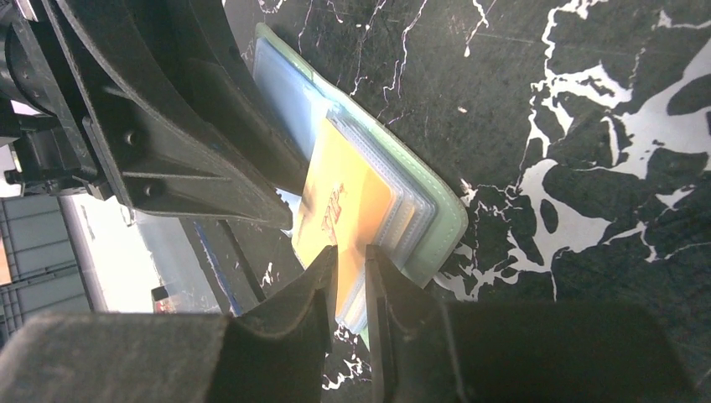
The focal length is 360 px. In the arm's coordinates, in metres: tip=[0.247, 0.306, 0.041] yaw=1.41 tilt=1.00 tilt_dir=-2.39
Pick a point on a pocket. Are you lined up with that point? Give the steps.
Pocket: pixel (348, 197)
Spot straight below the gripper: (362, 239)
Gap right in the image ≈ -0.011 m
Gap up in the image ≈ 0.016 m
Image right, in the arm's axes = (cos(yaw), sin(yaw)) = (cos(1.41), sin(1.41)) = (0.160, 0.987)
Image up, in the arm's axes = (-sin(yaw), cos(yaw)) = (-0.987, 0.160)
Move = gap right * image right + gap up * image up = -0.011 * (0.160, 0.987) + 0.016 * (-0.987, 0.160) = (-0.018, -0.008) m
Goal = tip + move = (0.247, 0.306) + (-0.018, -0.008) = (0.229, 0.298) m
Length of the move = sqrt((-0.018)^2 + (-0.008)^2) = 0.01970 m
Lined up (within 0.02 m)? 0.01970 < 0.02, so yes
